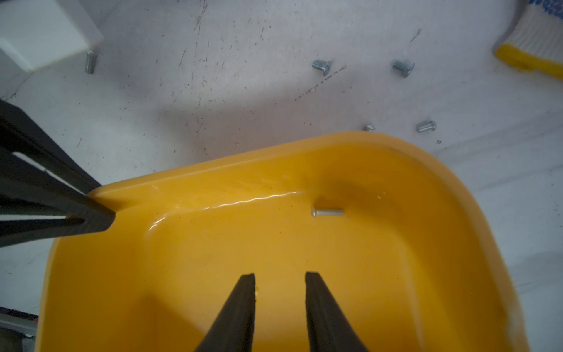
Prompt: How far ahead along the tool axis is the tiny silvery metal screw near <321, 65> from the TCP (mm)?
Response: 142 millimeters.

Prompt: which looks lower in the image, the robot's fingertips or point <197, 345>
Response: Point <197, 345>.

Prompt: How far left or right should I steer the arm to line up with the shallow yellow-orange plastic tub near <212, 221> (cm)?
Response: Left 6.4 centimeters.

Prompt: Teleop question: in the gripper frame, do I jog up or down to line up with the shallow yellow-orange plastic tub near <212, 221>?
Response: Down.

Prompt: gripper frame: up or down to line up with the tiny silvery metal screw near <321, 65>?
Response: Up.

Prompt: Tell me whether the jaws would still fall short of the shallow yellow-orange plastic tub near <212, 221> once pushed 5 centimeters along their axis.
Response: Yes.

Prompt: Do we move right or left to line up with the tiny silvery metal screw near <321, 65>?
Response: Right.

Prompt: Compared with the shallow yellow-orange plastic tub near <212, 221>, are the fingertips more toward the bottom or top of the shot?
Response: Bottom.

